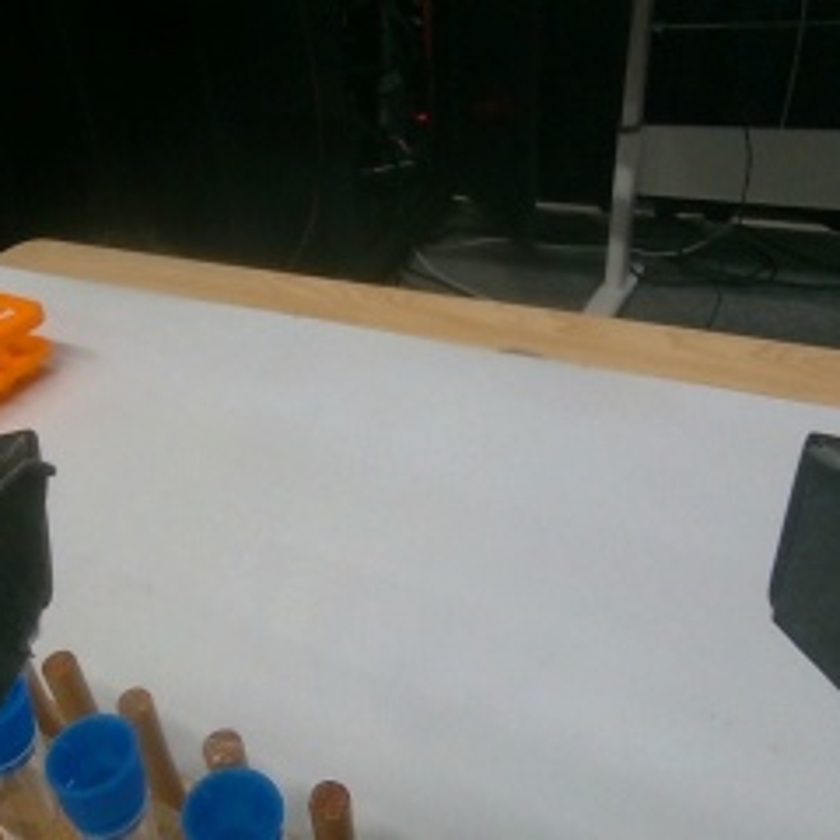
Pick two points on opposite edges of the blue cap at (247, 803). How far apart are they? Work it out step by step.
True size ≈ 1.6 cm
Opposite edges: (187, 803), (281, 803)
Apparent size = 281 - 187 = 94 px
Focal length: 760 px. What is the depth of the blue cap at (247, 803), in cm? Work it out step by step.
Distance = focal length × true size / apparent size = 760 × 1.6 / 94 = 12.9 cm
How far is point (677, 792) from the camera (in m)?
0.24
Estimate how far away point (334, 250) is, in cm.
176.0
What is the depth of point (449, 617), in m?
0.31
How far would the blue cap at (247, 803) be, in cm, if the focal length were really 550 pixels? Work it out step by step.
Distance = focal length × true size / apparent size = 550 × 1.6 / 94 = 9.4 cm
